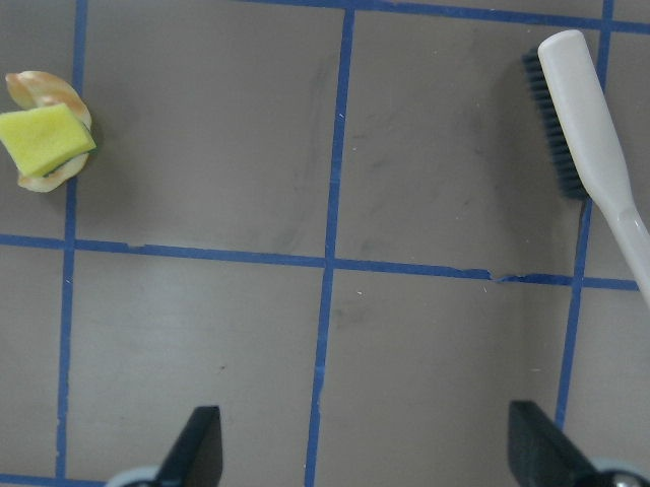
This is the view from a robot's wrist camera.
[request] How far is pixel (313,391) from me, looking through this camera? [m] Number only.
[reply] 0.454
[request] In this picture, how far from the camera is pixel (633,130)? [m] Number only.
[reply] 0.436
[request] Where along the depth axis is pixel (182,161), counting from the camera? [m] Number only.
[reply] 0.436
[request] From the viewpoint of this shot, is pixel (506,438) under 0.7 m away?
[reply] Yes.
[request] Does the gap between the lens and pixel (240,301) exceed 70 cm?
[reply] No.
